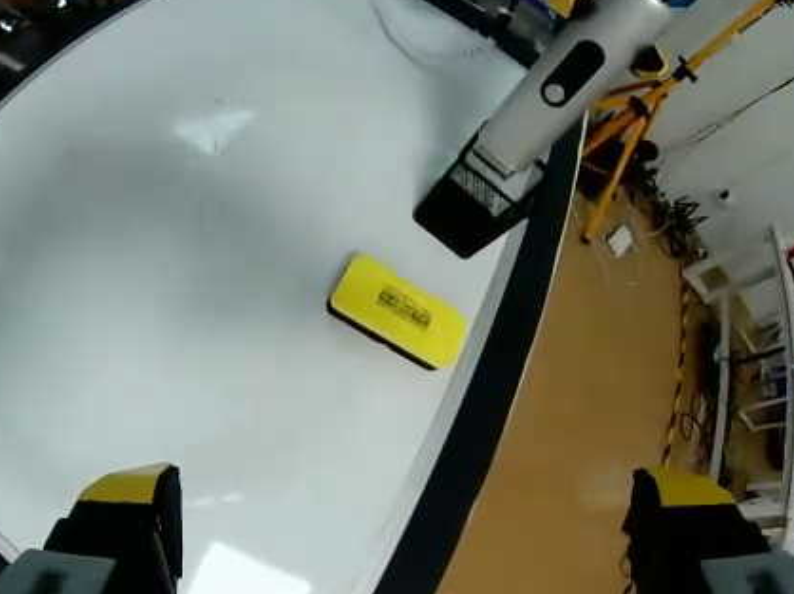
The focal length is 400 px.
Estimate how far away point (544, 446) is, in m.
1.306
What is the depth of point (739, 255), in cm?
224.5
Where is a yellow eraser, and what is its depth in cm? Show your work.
Position in the image: (373, 300)
Opposite edges: (341, 279), (459, 350)
Apparent span = √((459 − 341)² + (350 − 279)²) = 138 px
Actual span ≈ 10.9 cm
Distance from the camera = focal length × actual span ÷ apparent span = 400 × 10.9 ÷ 138 = 31.6 cm
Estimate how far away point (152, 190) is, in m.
0.283
